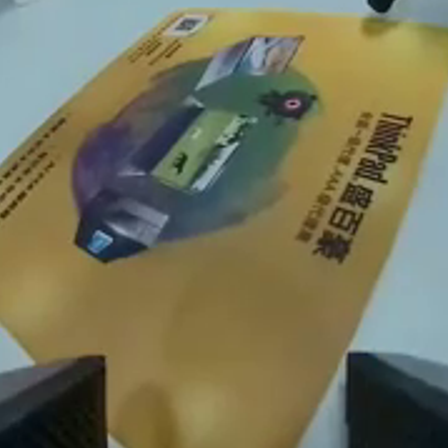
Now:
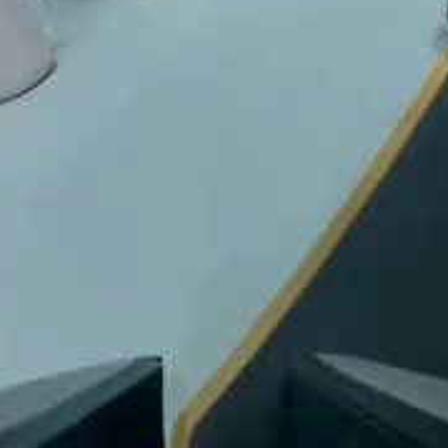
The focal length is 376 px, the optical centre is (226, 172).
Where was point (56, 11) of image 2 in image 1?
out of view
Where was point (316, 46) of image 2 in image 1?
[95, 32]
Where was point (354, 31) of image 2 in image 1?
[125, 16]
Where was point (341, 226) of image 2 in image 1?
[45, 130]
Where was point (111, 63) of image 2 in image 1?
out of view
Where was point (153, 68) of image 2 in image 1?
[3, 65]
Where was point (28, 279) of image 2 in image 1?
out of view
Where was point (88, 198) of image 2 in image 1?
out of view
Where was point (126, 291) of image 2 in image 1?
out of view
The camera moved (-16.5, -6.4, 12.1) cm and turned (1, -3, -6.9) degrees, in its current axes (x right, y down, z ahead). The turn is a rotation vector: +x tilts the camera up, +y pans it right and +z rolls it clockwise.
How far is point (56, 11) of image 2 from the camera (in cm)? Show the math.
In image 1: out of view, so can't triangulate
Depth by eye ≈ 48.2 cm
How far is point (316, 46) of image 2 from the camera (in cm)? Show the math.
In image 1: (95, 32)
Lens distortion: too large to triangulate
Depth by eye ≈ 26.2 cm
